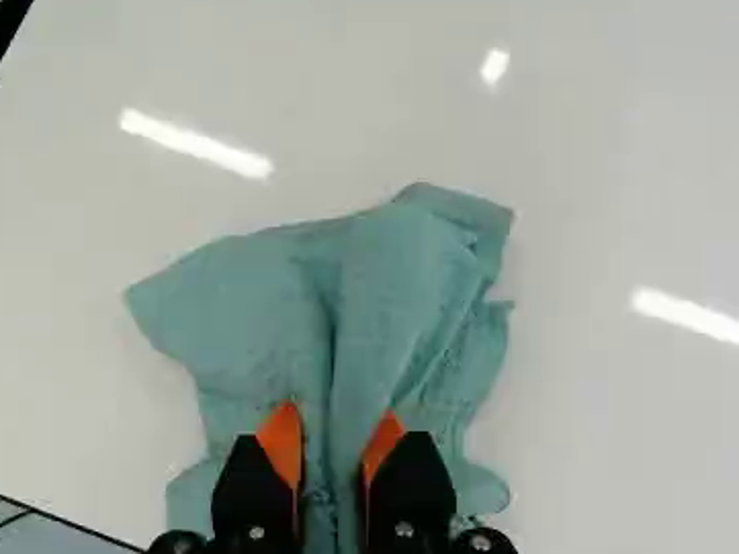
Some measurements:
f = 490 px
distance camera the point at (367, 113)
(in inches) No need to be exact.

Looks like 11 inches.

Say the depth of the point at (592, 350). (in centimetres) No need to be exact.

I'd say 24 centimetres.

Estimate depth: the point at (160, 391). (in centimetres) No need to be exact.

About 22 centimetres from the camera.

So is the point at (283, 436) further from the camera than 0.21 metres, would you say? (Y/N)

N

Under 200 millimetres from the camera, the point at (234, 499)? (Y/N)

Y

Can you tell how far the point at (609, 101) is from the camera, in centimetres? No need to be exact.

29 centimetres or so.

